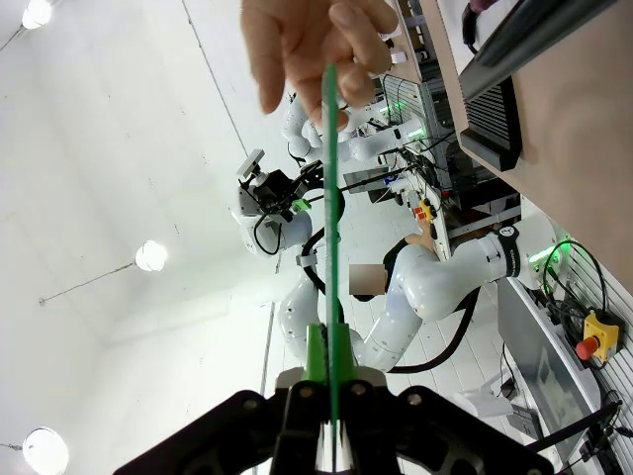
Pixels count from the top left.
Range to the point at <24, 133> (feet)? Reply in plain English. The point at <24, 133> sits 11.7 ft from the camera.
How much more depth does the point at <218, 177> have than the point at <480, 367> (feet)? Reply in plain English. Along the optical axis, the point at <218, 177> is offset behind the point at <480, 367> by 7.7 ft.
Using depth, how far is the point at <306, 432> from the point at <480, 367> (feet)? Reply in plain English. The Euclidean distance from the point at <306, 432> to the point at <480, 367> measures 9.5 ft.
What is the depth value of the point at <107, 320> (feet)? Reply in plain English. The point at <107, 320> has a depth from the camera of 14.7 ft.
Which is farther out, the point at <109, 257> or the point at <163, 399>? Reply in plain English. In terms of distance to the camera, between the point at <109, 257> and the point at <163, 399> the larger belongs to the point at <109, 257>.
